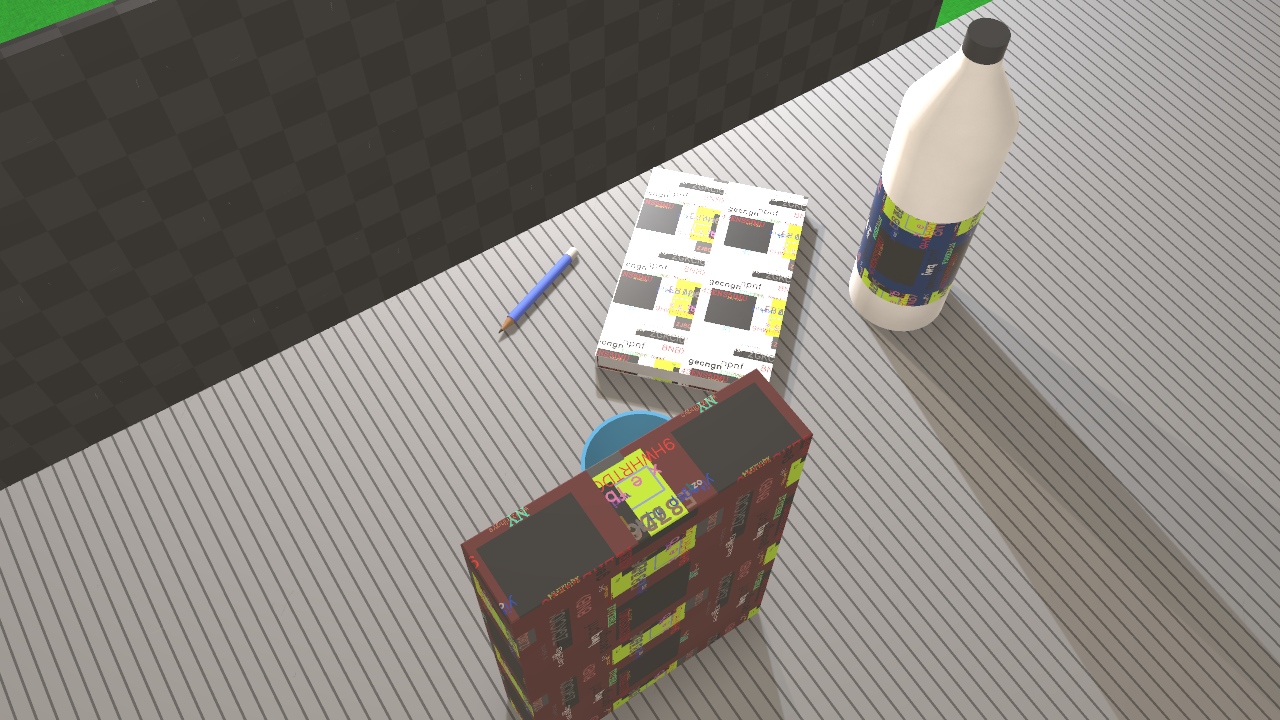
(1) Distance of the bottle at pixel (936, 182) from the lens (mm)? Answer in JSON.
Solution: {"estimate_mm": 856}
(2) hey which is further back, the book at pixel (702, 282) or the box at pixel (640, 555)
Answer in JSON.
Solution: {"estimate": "book"}
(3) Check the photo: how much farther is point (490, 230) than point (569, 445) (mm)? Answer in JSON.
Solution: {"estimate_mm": 599}
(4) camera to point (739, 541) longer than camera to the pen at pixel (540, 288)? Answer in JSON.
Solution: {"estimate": false}
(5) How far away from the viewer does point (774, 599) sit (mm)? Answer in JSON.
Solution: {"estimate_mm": 888}
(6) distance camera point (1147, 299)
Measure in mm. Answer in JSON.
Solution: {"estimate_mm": 1048}
